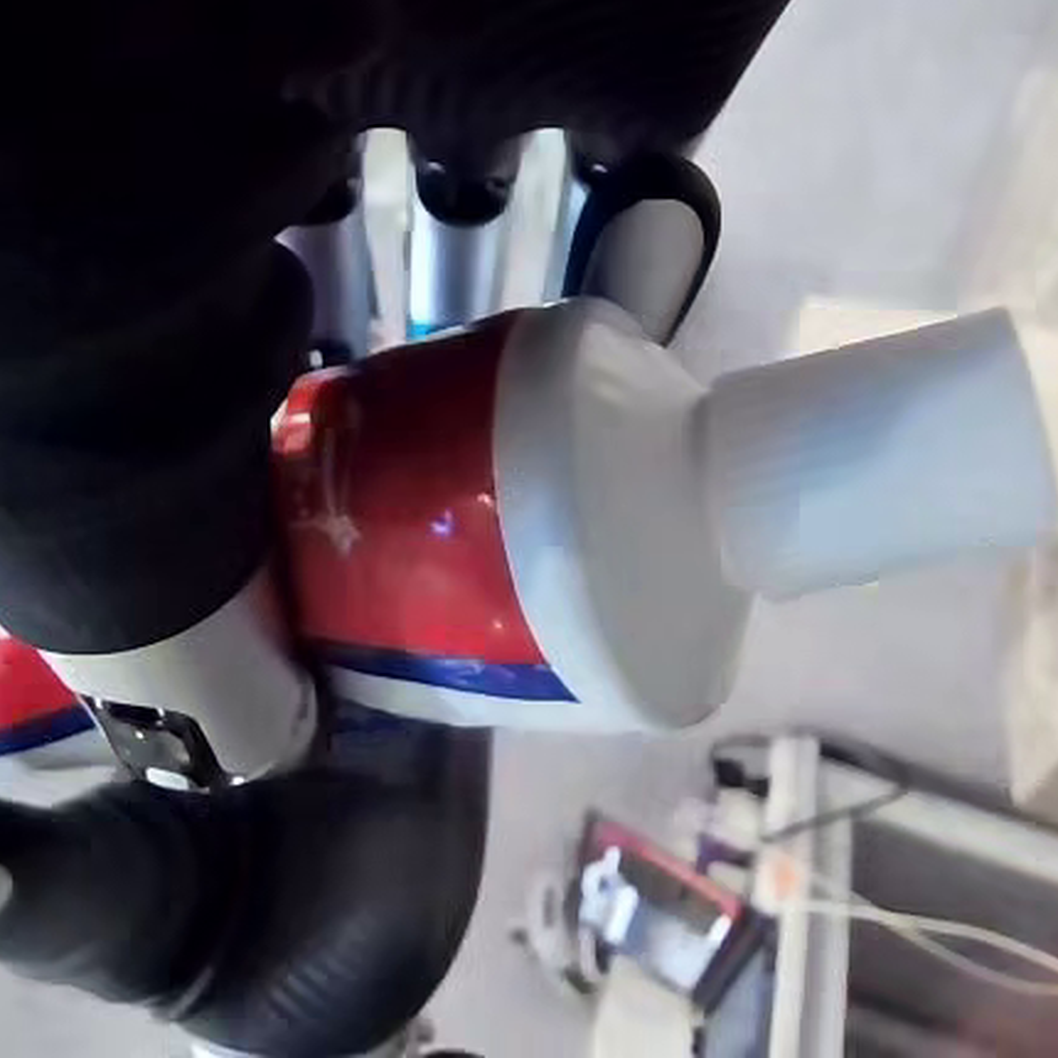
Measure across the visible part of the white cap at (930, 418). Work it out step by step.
Real size ≈ 2.4 cm
Endpoints: (912, 332), (959, 551)
Size in pixels = sqrt((959 - 912)^2 + (551 - 332)^2) = 224 px
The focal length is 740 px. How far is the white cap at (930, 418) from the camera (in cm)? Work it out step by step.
Distance from the camera = focal length * real size / size in pixels = 740 * 2.4 / 224 = 7.9 cm
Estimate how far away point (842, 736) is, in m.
0.925
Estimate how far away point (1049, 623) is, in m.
0.231
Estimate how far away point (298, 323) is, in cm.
6.8
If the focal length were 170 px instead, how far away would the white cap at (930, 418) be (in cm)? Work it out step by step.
Distance from the camera = focal length * real size / size in pixels = 170 * 2.4 / 224 = 1.8 cm
